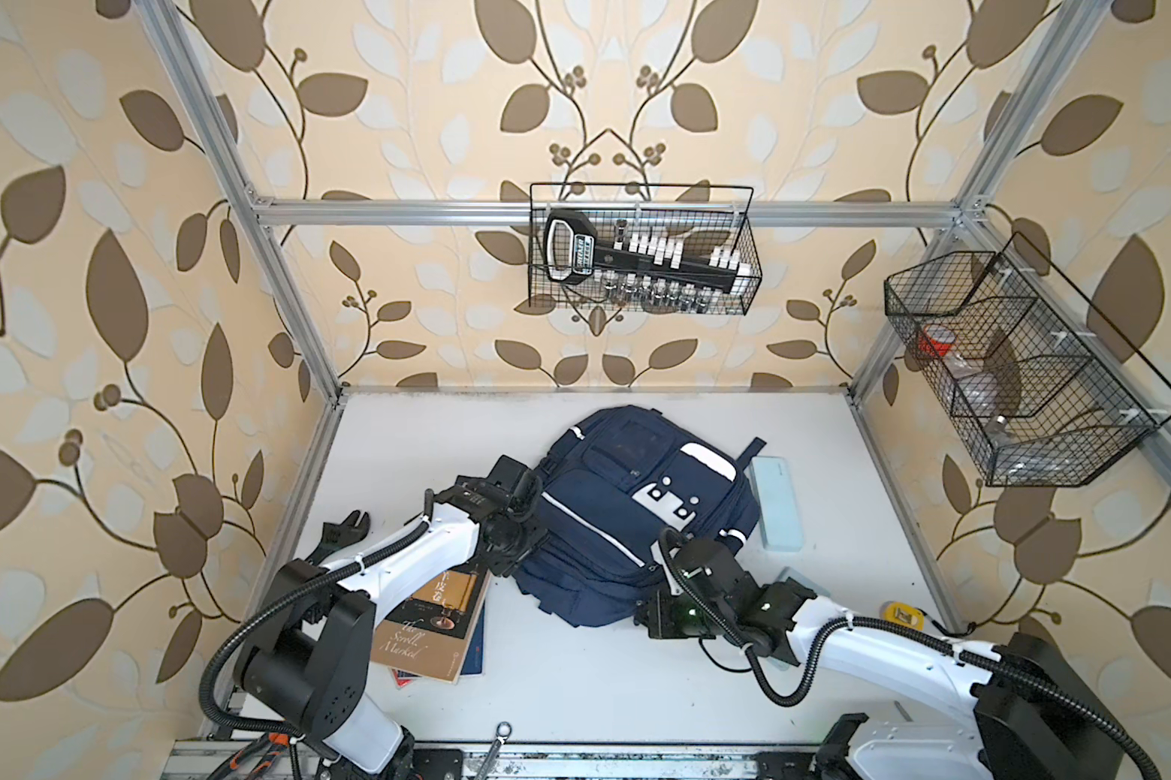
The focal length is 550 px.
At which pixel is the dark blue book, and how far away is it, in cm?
(475, 653), 85.1 cm
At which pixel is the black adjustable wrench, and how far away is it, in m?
(353, 529), 0.999 m
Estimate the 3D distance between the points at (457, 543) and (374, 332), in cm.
71.1
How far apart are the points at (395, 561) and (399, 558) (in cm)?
0.6
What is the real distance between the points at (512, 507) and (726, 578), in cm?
28.4
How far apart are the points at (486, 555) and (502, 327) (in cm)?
51.7
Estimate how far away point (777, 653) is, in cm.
61.4
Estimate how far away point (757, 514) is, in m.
0.984
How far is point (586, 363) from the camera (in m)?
1.219
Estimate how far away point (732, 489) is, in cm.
99.9
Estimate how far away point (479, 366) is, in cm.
122.2
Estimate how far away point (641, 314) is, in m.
1.119
